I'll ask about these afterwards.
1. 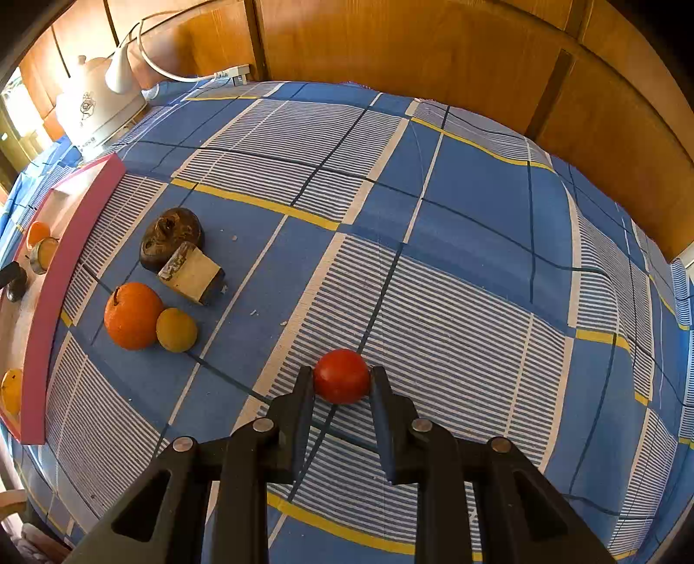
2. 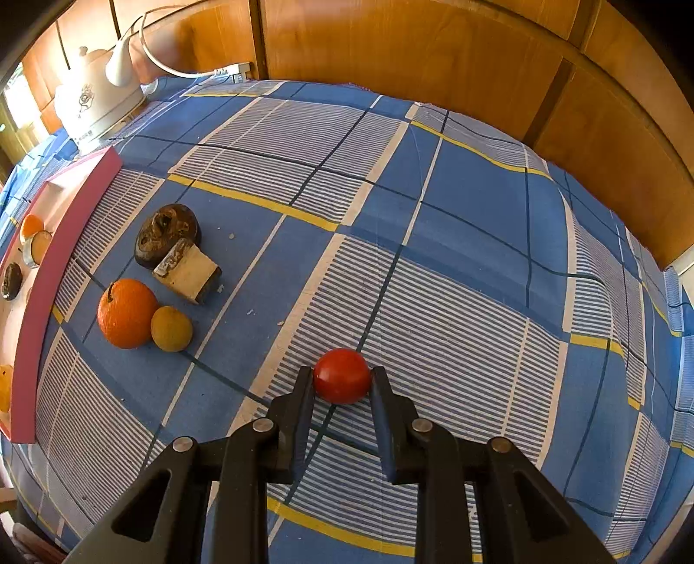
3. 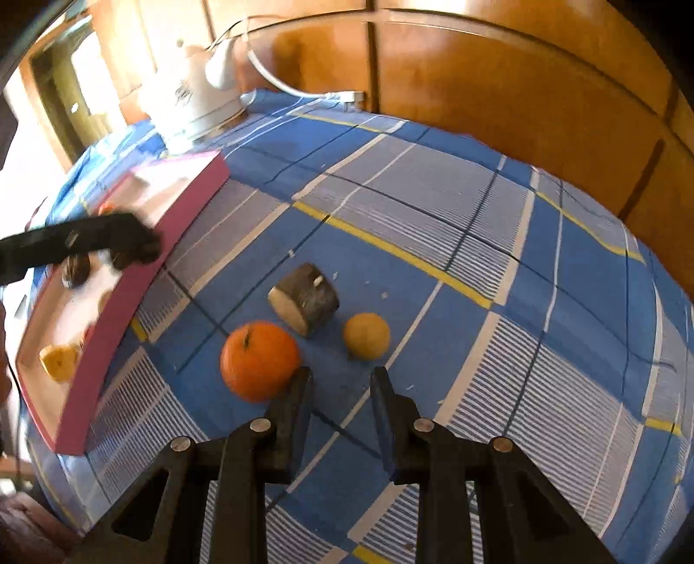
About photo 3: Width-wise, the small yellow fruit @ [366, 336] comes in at 2.4 cm.
